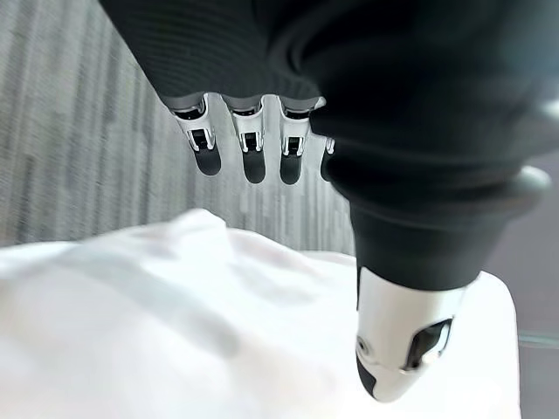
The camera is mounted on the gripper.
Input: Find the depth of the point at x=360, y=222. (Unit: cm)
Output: 7.0 centimeters
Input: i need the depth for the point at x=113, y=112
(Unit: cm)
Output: 60.3 centimeters
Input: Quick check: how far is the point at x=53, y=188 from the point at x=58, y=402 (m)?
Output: 0.575 meters
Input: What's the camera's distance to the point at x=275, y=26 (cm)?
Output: 5.4 centimeters
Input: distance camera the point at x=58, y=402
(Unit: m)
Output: 0.108 meters
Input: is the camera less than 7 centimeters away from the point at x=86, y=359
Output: no
